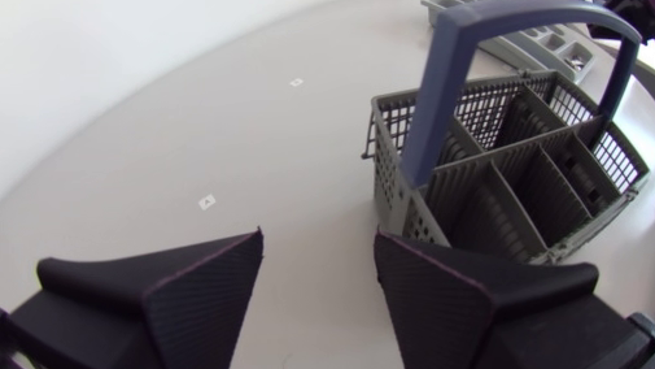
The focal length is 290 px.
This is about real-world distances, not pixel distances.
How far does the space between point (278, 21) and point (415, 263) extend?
0.697 metres

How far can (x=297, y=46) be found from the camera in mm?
519

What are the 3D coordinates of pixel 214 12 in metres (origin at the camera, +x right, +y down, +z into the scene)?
(-0.241, -0.365, 0.518)

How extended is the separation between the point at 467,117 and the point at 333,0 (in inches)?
25.64

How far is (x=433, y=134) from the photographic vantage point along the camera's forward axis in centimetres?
12.3

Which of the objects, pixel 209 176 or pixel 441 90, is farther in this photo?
pixel 209 176

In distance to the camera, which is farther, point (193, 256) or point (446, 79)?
point (446, 79)

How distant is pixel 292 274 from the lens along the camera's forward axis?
251 millimetres

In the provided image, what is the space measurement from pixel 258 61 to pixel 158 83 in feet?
0.712

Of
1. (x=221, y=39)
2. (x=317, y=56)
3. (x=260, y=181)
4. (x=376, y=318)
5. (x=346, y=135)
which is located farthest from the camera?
(x=221, y=39)

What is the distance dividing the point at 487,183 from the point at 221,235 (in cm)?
24.3

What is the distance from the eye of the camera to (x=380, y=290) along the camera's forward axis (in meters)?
0.235

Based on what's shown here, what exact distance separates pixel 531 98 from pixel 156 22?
625 millimetres

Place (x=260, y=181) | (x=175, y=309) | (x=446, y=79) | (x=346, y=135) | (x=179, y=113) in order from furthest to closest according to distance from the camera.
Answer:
(x=179, y=113) → (x=346, y=135) → (x=260, y=181) → (x=446, y=79) → (x=175, y=309)

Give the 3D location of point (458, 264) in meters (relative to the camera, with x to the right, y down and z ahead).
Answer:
(0.030, 0.018, 0.060)

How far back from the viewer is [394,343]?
0.205 meters

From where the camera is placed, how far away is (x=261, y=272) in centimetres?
25.4

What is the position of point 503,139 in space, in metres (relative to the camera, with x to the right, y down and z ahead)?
(0.175, -0.041, 0.251)

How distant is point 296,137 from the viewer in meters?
0.359

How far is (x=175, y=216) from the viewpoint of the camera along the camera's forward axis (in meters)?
0.299

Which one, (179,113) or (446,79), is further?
(179,113)

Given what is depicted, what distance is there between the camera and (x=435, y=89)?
0.108 meters

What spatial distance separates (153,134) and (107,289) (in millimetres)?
437
